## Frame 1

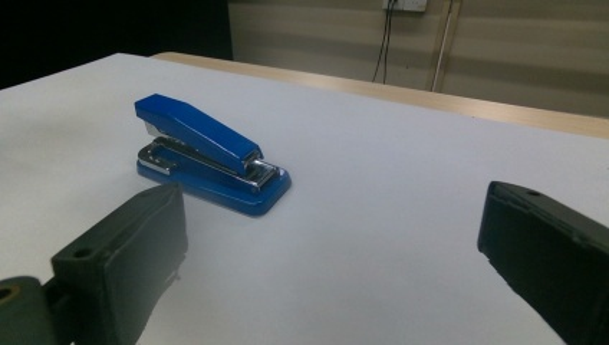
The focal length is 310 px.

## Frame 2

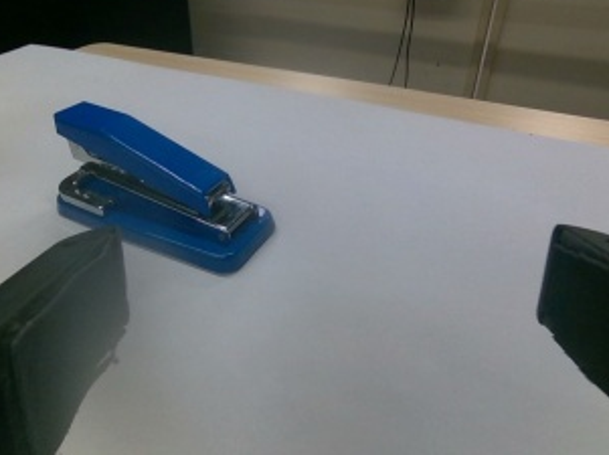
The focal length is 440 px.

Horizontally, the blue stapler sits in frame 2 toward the left.
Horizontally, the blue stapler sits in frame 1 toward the left.
